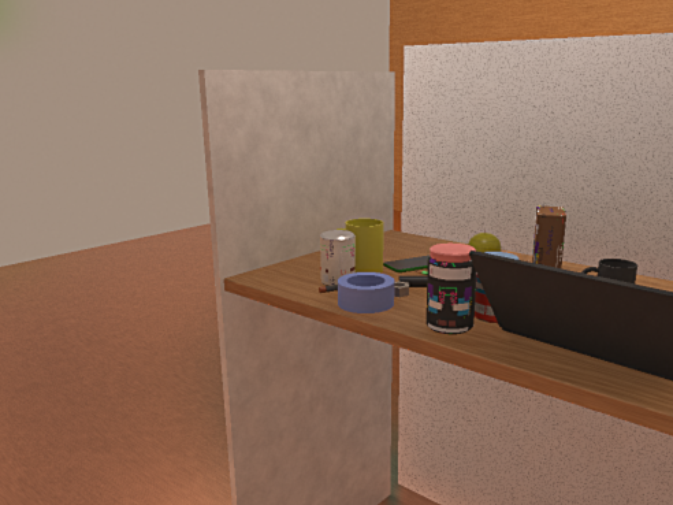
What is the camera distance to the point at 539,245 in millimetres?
1286

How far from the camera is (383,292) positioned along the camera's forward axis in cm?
117.7

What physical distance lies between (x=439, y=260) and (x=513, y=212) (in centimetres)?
68.1

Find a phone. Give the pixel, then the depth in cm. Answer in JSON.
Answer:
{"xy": [408, 264], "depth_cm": 146.0}

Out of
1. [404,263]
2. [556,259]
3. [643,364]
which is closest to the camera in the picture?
[643,364]

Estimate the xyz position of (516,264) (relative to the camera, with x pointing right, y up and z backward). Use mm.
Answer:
(267, -18, -915)

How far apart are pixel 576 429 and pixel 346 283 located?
0.875 meters

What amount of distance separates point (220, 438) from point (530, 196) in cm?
155.8

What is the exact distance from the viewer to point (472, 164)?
170.2 centimetres

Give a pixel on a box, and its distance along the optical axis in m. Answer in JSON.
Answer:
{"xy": [549, 236], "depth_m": 1.276}

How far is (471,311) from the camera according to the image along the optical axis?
106.8 cm

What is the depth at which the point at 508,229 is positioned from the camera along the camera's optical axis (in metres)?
1.668

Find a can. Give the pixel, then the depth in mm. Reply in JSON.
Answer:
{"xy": [337, 255], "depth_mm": 1310}

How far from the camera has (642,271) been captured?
1.451 m

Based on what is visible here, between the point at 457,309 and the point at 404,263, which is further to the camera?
the point at 404,263

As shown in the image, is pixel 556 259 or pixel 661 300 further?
pixel 556 259

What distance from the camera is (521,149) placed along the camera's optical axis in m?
1.597

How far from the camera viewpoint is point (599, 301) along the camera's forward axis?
85.8 centimetres

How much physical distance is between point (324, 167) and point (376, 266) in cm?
32.6

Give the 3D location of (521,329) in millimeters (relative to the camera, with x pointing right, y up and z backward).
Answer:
(315, -130, -1043)
